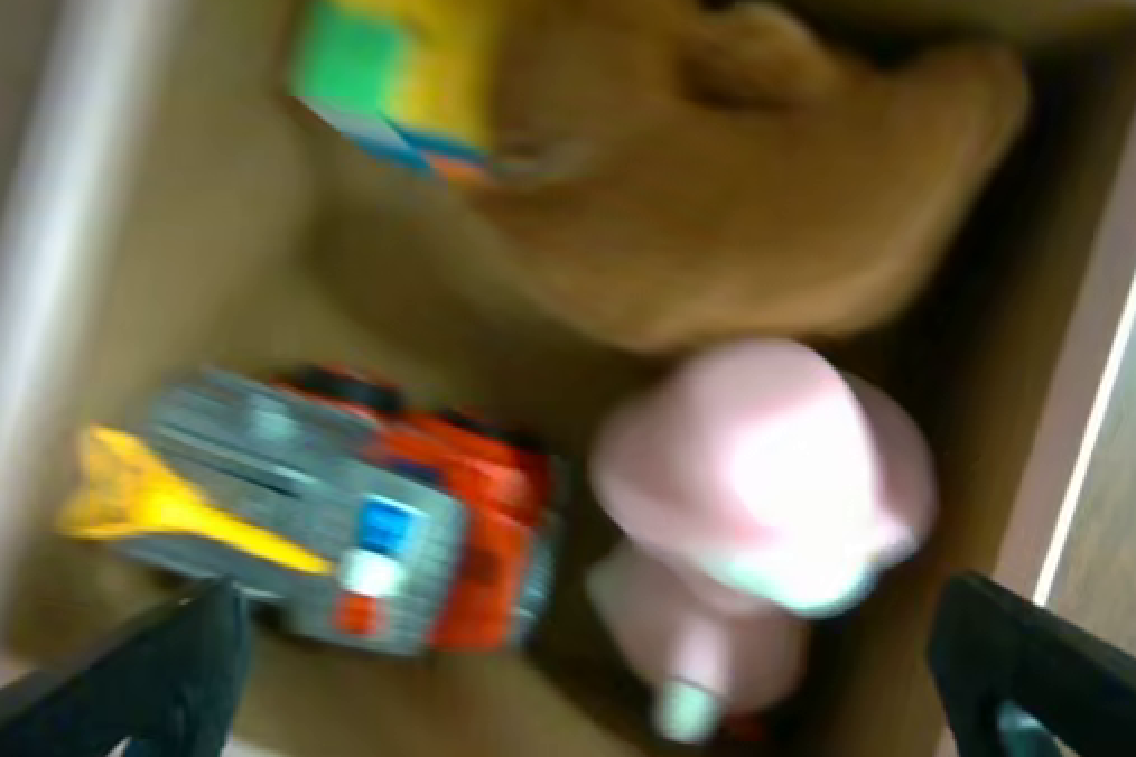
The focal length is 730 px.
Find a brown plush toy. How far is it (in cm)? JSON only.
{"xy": [733, 195], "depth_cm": 15.3}
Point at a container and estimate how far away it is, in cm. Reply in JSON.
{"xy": [220, 243], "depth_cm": 18.6}
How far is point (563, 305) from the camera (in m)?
0.170
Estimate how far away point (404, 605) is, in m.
0.164
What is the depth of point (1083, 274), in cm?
13.0
